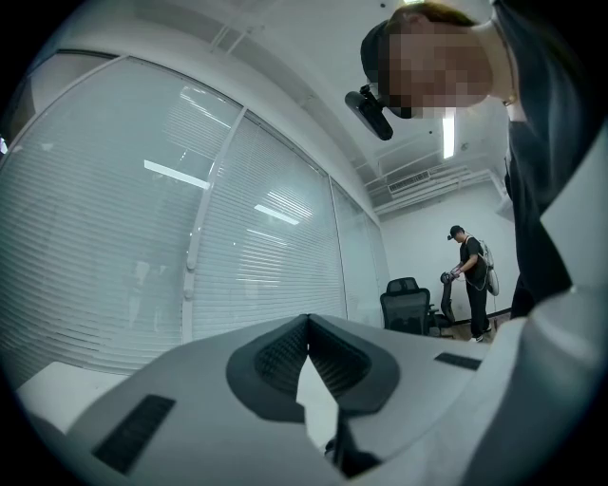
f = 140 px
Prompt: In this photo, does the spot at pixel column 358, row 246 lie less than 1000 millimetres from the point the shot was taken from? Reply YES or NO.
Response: NO

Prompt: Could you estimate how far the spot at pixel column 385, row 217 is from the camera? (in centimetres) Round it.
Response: 298 centimetres

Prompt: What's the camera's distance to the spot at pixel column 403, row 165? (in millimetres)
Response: 2335 millimetres

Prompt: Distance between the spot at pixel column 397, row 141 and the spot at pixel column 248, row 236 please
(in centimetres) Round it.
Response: 281 centimetres

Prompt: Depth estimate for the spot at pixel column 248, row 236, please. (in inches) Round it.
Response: 26 inches

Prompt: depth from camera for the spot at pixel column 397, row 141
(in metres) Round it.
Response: 1.88 metres

